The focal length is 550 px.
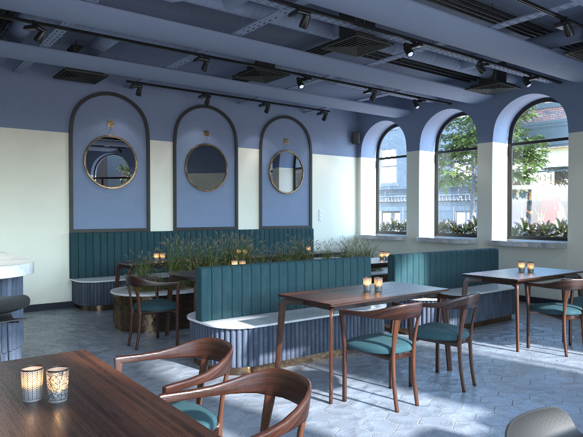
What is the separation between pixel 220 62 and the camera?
892cm

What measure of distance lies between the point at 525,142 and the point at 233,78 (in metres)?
5.17

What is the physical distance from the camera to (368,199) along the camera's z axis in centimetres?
1217

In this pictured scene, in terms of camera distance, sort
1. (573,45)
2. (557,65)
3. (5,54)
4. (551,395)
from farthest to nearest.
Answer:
(573,45) > (557,65) > (5,54) > (551,395)

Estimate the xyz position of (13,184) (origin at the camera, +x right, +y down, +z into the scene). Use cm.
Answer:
(-402, -50, 794)

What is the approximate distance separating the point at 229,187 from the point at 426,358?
18.5 ft

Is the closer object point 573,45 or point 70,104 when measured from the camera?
point 573,45

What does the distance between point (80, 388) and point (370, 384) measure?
9.77ft

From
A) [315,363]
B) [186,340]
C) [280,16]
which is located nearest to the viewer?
[315,363]

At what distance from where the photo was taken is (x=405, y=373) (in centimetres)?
495

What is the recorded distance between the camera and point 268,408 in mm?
2295

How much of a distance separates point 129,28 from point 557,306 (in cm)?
532

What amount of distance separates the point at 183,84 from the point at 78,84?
169 cm

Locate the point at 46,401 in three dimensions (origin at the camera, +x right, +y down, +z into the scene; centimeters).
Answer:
(-90, 67, 201)

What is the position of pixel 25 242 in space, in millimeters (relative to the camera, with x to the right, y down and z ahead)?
(-3901, 350, 8034)

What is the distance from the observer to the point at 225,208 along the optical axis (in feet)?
33.1

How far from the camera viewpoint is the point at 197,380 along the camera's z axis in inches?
95.8

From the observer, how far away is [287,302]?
4698mm

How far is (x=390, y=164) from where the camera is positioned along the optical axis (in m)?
12.0

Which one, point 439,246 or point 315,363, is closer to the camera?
point 315,363

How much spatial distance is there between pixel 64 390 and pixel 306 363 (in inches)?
138

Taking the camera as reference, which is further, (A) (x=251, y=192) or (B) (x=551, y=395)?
(A) (x=251, y=192)

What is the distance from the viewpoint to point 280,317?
4.70 metres
